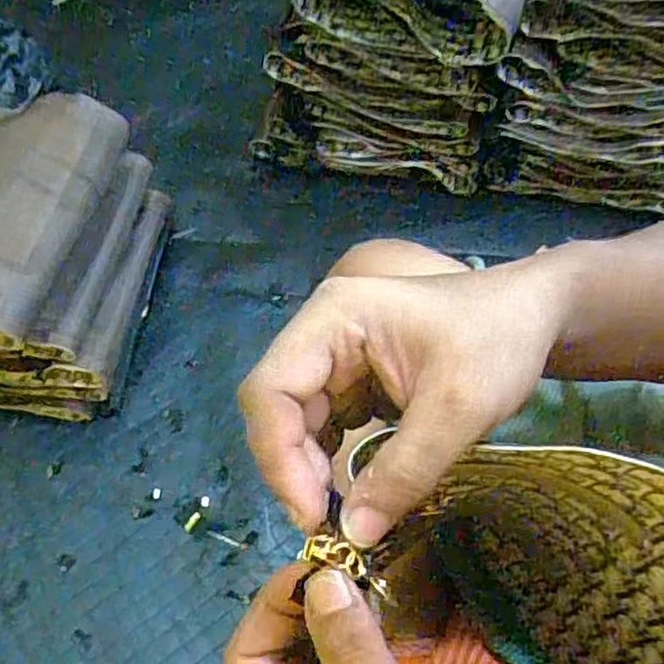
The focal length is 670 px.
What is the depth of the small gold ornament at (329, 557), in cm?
21.9
